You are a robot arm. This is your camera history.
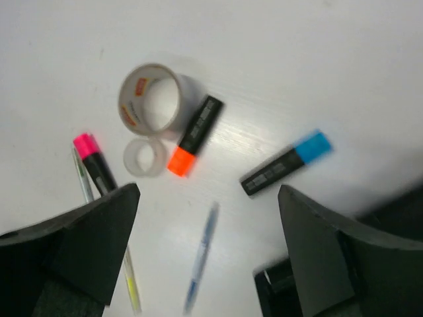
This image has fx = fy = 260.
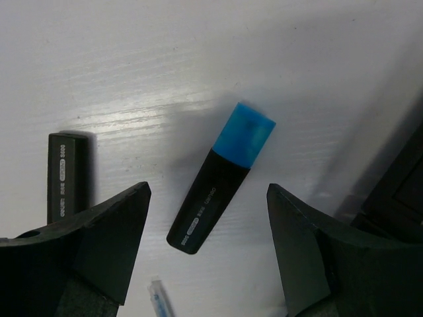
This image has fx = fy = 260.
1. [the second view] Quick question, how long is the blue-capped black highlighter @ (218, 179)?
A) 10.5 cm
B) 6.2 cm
A) 10.5 cm
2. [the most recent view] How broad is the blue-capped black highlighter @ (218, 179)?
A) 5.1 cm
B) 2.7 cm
B) 2.7 cm
